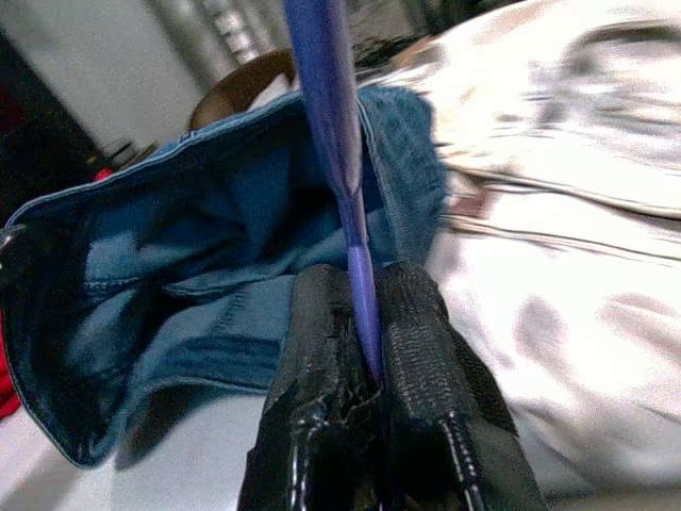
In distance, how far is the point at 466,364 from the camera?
0.209ft

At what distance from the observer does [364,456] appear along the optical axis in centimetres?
5.9

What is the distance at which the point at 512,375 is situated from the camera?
0.589 feet

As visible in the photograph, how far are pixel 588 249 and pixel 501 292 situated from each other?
4.9cm

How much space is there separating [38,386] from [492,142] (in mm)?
306

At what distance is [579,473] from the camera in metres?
0.149

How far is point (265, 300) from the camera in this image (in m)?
0.254

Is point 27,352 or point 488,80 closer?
point 27,352

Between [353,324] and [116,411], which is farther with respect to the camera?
[116,411]

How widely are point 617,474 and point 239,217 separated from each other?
20.4 centimetres

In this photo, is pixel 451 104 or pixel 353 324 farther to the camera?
pixel 451 104

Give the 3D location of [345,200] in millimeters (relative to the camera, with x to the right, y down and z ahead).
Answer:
(1, -9, 75)

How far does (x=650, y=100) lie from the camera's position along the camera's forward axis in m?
0.223

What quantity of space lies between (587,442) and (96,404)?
0.255 meters

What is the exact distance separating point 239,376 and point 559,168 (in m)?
0.215

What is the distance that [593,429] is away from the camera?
0.483 feet

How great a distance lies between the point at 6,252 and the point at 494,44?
360 millimetres

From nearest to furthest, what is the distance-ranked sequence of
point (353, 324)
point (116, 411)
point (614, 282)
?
point (353, 324) → point (614, 282) → point (116, 411)

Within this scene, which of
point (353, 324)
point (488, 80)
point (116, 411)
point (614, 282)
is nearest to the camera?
point (353, 324)

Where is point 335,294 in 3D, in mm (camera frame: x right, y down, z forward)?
(-1, 8, 79)

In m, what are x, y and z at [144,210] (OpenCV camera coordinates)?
(-0.112, -0.025, 0.242)

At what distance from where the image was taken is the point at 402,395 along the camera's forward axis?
0.059 metres

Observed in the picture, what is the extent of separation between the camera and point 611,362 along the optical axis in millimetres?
159
